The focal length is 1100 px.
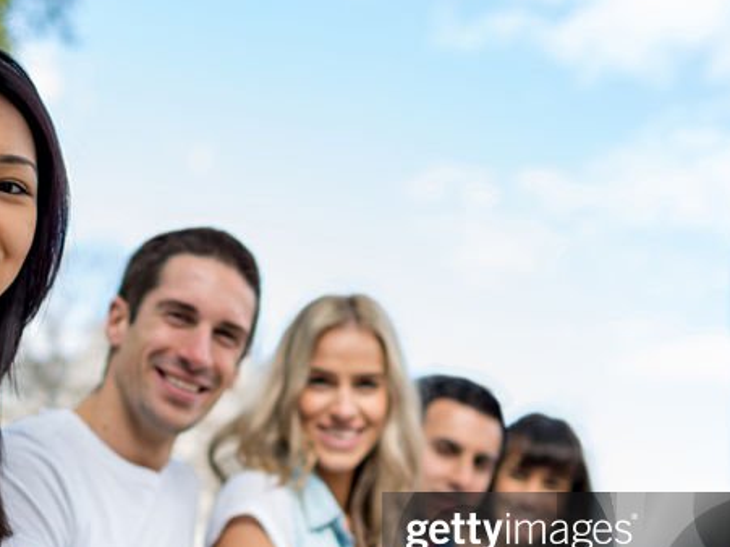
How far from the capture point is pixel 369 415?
2.84 metres

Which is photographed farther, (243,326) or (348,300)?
(348,300)

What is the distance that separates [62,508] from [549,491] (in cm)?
226

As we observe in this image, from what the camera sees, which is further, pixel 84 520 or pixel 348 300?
pixel 348 300

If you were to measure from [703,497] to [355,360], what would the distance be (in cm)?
171

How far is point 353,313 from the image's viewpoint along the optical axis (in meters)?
2.94

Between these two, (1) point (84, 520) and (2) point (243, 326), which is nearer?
(1) point (84, 520)

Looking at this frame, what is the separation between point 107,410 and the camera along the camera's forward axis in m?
2.35

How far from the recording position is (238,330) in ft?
8.19

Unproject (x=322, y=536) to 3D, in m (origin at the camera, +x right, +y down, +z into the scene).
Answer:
(-0.10, 0.62, 2.55)

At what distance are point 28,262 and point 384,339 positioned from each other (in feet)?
4.46

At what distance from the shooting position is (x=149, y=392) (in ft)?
7.62

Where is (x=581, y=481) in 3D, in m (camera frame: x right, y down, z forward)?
(0.76, 0.74, 3.95)

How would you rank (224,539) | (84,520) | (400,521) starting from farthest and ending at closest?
(400,521)
(224,539)
(84,520)

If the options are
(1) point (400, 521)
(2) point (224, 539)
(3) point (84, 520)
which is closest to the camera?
(3) point (84, 520)

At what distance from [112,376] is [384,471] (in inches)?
31.2

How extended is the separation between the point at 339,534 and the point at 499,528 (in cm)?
124

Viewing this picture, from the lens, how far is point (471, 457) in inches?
139

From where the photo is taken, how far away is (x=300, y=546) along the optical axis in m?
2.48

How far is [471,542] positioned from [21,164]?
2.35 m

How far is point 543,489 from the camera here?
3.86 meters

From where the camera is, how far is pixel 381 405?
2866mm

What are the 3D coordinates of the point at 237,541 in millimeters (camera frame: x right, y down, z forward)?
(-280, 589, 2363)
